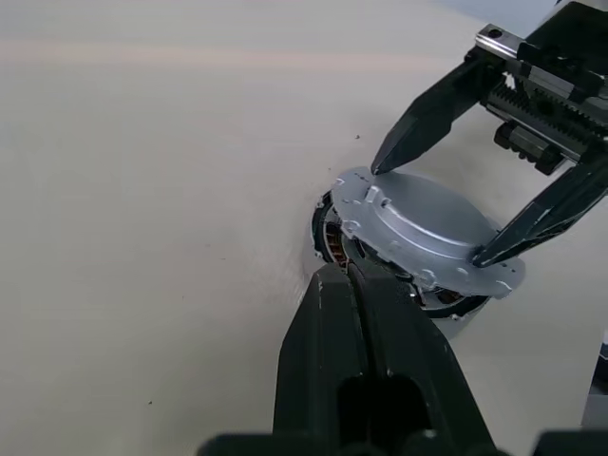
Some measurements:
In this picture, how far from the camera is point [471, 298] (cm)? 14.9 cm
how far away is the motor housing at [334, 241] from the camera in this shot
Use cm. 16.2 cm
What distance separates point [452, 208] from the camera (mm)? 166 mm
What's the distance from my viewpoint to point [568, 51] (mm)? 149 mm
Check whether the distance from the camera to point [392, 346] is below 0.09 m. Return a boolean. True
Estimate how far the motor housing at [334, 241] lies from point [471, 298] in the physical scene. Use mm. 60 mm
